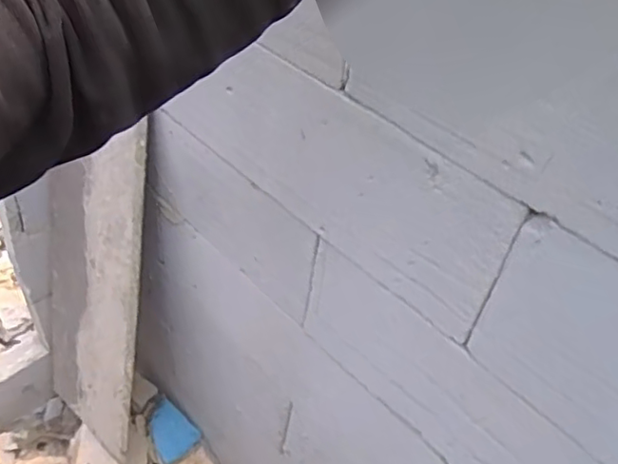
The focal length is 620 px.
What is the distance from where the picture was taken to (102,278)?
1.15m

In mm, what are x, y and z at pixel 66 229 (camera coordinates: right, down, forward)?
(-507, -4, 1239)

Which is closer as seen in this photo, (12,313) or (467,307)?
(467,307)

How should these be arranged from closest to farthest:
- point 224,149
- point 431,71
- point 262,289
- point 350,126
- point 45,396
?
point 431,71 → point 350,126 → point 224,149 → point 262,289 → point 45,396

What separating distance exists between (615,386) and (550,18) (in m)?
0.31

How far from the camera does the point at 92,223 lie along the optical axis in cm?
109.4

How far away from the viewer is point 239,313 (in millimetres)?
1041

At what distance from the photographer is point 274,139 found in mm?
731

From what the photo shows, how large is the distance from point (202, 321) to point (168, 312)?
0.388 ft

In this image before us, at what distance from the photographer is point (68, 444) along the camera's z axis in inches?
58.72

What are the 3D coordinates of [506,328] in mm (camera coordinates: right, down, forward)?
(177, 86, 609)

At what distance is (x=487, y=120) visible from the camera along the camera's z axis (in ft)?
1.65

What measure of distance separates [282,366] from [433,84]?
60.7 centimetres

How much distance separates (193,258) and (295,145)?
1.406 ft

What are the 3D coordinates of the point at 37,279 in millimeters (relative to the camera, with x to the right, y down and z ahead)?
(-607, 106, 1328)

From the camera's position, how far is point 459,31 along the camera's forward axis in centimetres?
47.7

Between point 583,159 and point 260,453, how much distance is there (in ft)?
3.25

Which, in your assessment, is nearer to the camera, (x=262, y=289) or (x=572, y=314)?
(x=572, y=314)

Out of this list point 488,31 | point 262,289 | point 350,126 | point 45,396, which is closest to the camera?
point 488,31

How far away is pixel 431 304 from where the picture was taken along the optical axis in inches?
26.22

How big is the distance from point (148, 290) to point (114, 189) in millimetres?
304

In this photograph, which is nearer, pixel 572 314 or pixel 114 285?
pixel 572 314

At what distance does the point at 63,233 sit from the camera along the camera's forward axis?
1246mm
